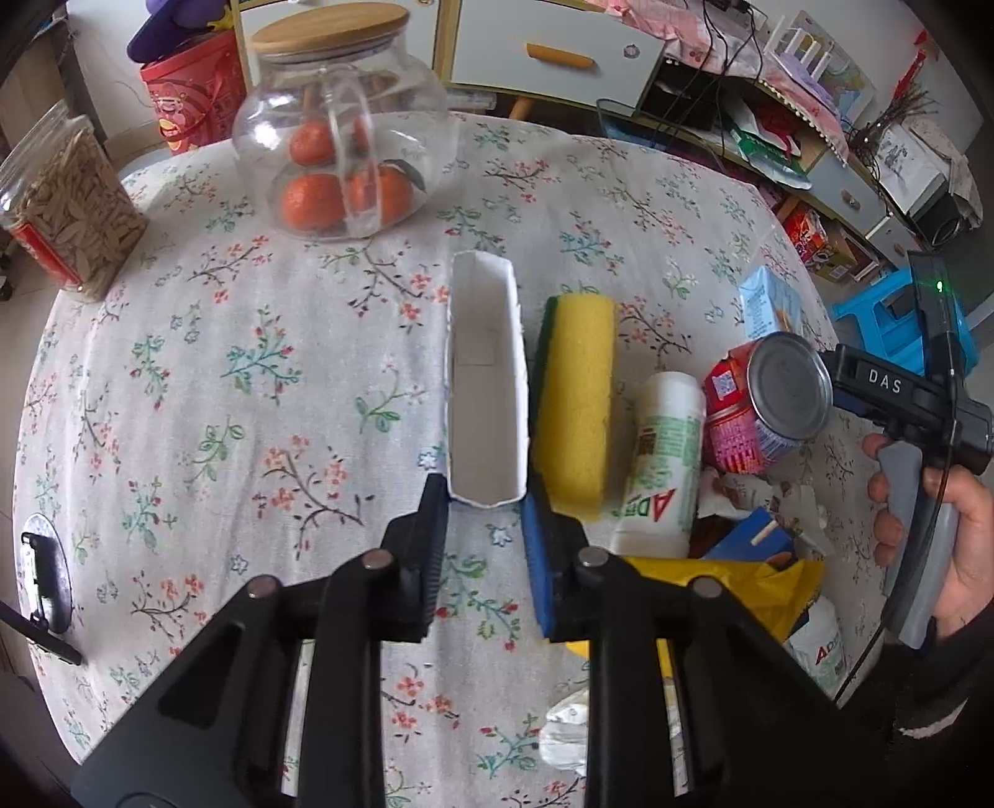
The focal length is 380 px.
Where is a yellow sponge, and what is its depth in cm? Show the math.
Position in the image: (574, 360)
Edge pixels: (538, 403), (610, 407)
Apparent span = sqrt((610 - 538)^2 + (407 - 403)^2) = 72 px
True span ≈ 2.9 cm
Depth = focal length * true span / apparent span = 380 * 2.9 / 72 = 15.3 cm
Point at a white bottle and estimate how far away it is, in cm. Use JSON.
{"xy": [660, 492], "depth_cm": 14.8}
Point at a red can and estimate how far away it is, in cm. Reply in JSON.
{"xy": [768, 394], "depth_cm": 12.9}
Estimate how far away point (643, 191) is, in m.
0.273
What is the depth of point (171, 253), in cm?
18.6
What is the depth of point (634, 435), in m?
0.191
